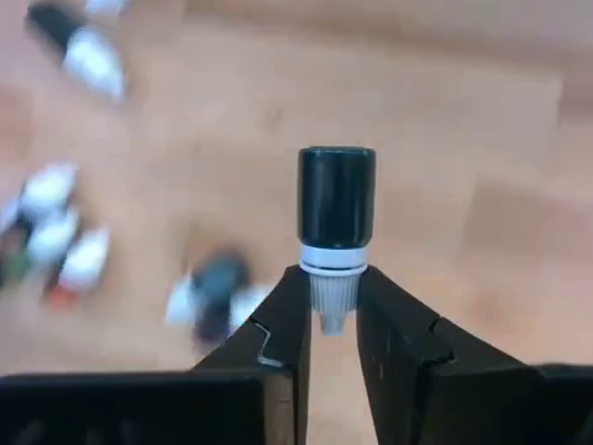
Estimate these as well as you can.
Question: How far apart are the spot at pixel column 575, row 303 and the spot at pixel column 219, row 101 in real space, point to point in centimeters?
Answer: 17.3cm

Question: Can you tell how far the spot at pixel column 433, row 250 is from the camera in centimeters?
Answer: 17.2cm

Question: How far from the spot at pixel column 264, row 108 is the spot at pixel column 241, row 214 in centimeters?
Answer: 5.0cm

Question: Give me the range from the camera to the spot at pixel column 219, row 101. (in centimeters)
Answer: 17.8cm

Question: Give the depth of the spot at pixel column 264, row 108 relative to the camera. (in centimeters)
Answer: 17.4cm

